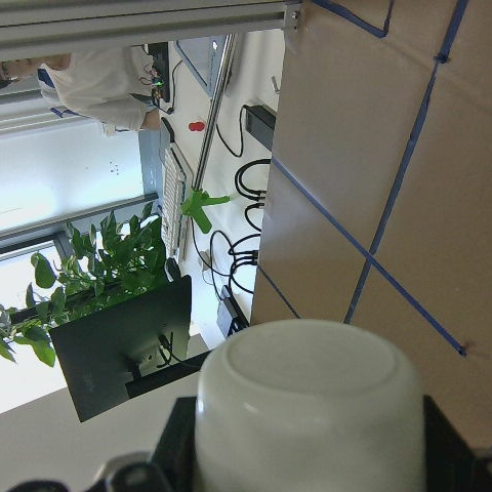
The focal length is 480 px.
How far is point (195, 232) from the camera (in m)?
1.383
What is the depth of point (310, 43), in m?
0.577
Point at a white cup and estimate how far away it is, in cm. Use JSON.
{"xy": [309, 404], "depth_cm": 10.4}
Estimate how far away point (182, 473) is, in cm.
12.4
